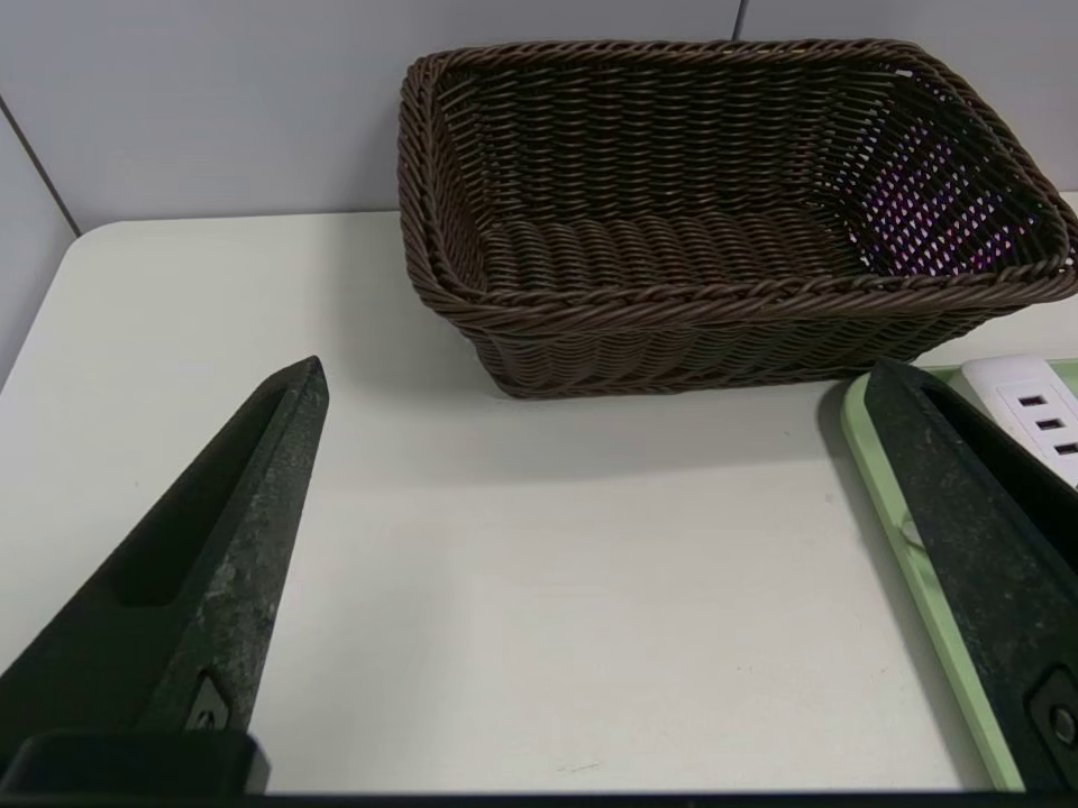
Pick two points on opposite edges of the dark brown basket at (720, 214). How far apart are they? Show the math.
Real size ≈ 29.7 cm
Edge pixels: (402, 225), (1060, 199)
Apparent size = √((1060 - 402)² + (225 - 199)²) = 659 px
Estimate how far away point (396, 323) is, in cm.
40.8
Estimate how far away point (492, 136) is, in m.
0.415
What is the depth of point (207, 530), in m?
0.081
